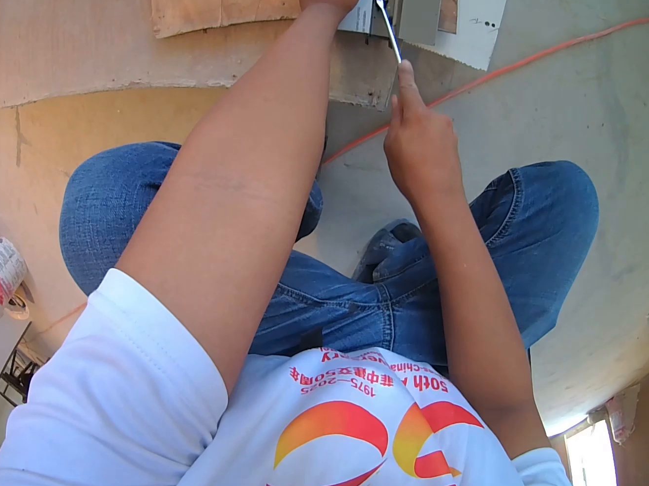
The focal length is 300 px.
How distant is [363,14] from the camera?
283 mm

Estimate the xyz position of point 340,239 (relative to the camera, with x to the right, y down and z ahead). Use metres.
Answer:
(0.037, -0.008, 0.694)

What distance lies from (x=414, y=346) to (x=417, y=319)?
3.1 cm

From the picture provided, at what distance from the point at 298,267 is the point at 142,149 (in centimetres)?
18.9

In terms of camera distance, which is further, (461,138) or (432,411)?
(461,138)

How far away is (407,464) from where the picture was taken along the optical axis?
0.15m

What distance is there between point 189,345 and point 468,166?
0.59m

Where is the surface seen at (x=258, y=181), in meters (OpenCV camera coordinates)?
(-0.036, -0.035, 0.163)

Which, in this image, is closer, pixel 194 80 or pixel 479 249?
pixel 479 249

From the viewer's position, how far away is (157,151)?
193mm

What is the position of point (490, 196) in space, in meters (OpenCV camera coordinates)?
(0.209, -0.060, 0.339)

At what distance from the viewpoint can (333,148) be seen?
1.843 feet

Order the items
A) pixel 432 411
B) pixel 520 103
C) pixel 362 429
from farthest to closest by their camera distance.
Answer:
1. pixel 520 103
2. pixel 432 411
3. pixel 362 429

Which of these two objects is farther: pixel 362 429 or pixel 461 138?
pixel 461 138

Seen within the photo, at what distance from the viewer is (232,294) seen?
128 millimetres

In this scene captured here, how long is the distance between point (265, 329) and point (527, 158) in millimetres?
599

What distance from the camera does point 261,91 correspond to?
181 millimetres

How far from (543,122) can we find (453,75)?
8.73 inches

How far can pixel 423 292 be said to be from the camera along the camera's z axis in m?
0.34

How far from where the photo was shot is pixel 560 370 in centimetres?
106.3

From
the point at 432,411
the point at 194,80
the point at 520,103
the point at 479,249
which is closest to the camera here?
the point at 432,411

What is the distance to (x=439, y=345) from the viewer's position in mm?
316

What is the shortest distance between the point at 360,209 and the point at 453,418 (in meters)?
0.50
